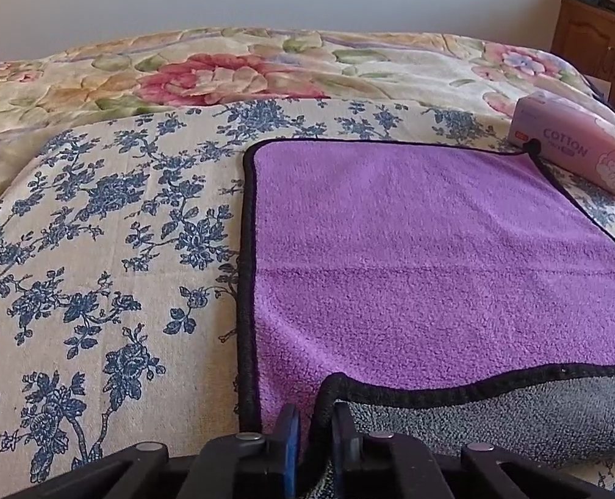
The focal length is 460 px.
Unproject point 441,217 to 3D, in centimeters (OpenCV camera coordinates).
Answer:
(9.5, -2.4, 31.4)

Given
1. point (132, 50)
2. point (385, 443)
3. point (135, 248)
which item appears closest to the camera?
point (385, 443)

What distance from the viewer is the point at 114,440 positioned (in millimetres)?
164

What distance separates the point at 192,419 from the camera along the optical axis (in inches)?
6.98

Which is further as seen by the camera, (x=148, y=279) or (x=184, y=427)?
(x=148, y=279)

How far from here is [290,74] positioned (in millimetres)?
652

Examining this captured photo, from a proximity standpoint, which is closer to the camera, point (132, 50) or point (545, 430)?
point (545, 430)

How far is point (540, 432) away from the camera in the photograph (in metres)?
0.156

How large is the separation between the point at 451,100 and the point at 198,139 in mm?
386

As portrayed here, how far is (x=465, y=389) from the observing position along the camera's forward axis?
0.171 meters

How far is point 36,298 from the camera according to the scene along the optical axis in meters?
0.229

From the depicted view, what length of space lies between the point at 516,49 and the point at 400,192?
82.3 cm

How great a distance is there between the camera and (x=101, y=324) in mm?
217

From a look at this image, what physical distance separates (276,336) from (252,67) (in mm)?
574

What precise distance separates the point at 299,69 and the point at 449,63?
301 millimetres

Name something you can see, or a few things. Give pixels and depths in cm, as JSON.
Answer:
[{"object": "purple towel", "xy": [436, 265], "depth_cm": 26.5}, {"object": "blue-flowered sheet", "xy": [82, 265], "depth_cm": 25.5}, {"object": "pink tissue pack", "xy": [582, 150], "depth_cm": 40.9}]

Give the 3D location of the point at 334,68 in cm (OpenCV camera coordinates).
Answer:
(4.2, -29.9, 70.4)

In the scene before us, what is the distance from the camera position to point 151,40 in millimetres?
776
